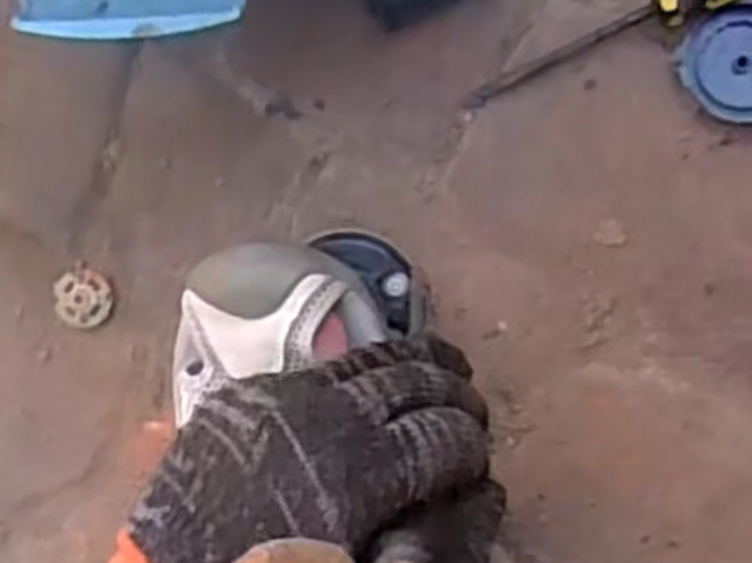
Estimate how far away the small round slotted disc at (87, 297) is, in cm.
50.9
